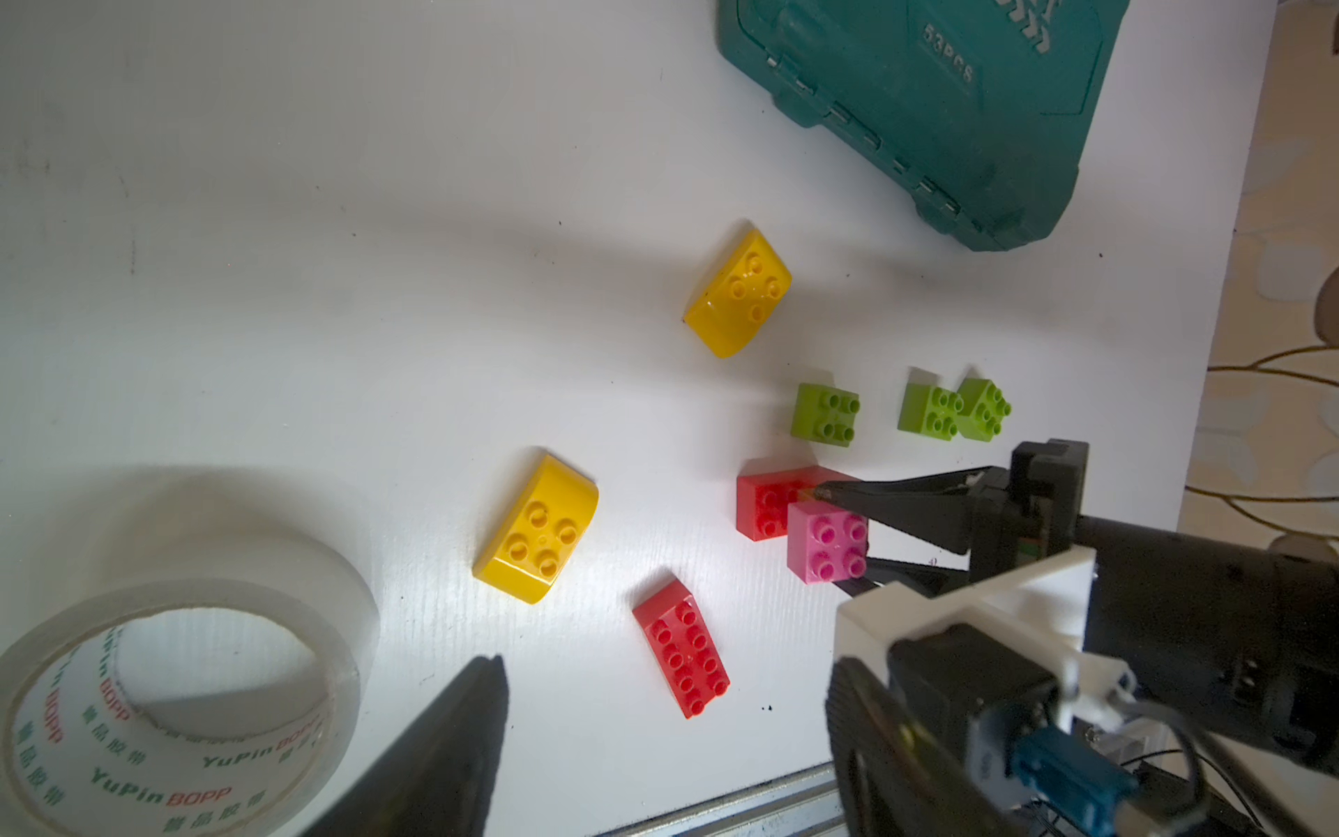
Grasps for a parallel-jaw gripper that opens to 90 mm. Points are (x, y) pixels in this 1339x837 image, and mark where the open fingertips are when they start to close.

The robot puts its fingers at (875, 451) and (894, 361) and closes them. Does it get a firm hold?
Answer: No

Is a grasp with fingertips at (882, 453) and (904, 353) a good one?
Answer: No

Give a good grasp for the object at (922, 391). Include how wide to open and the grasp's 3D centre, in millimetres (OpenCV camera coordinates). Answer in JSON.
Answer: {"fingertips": [[914, 460], [935, 363]], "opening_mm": 65, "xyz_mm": [180, -4, 328]}

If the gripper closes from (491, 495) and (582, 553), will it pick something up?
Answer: Yes

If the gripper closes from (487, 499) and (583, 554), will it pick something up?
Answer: Yes

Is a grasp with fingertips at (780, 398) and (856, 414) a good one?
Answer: Yes

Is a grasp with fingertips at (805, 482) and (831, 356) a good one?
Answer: No

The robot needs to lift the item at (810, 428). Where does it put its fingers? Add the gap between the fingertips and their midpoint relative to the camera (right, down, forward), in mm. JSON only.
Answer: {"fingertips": [[812, 453], [824, 372]], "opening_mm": 48, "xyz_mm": [93, -3, 289]}

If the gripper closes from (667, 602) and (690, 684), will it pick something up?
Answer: No

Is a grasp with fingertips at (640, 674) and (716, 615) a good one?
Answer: Yes

